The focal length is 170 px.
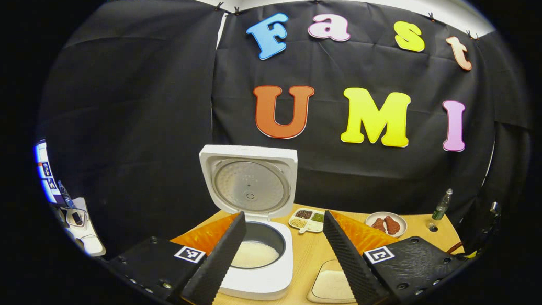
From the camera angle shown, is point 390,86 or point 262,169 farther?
point 390,86

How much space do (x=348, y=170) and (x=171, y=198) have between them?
916 millimetres

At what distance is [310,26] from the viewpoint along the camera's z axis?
61.1cm

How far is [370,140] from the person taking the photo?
0.667 meters

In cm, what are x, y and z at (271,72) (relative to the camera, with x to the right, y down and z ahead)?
(-0.9, -46.4, 76.8)

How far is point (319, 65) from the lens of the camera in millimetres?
676

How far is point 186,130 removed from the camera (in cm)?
77.8

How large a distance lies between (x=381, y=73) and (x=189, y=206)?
1.278m

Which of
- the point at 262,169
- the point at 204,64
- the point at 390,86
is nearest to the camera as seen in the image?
the point at 262,169

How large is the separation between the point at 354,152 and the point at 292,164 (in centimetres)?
49.3

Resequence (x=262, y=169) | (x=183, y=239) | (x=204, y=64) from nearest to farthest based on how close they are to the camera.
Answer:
1. (x=183, y=239)
2. (x=262, y=169)
3. (x=204, y=64)

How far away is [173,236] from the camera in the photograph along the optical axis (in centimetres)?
75.7

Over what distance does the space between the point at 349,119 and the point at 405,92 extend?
33.2 centimetres

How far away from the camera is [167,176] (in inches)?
28.77

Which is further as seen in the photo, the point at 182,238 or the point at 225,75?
the point at 225,75

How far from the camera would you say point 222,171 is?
0.378 m

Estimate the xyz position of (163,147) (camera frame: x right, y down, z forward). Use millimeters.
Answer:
(-531, -17, 699)

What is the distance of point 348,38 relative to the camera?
1.853 feet

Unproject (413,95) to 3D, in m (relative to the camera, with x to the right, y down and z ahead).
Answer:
(0.662, -0.297, 0.530)

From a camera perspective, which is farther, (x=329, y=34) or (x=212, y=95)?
(x=212, y=95)

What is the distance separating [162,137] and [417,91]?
1258 millimetres

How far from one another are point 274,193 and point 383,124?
2.015 ft

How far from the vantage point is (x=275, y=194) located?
396 mm
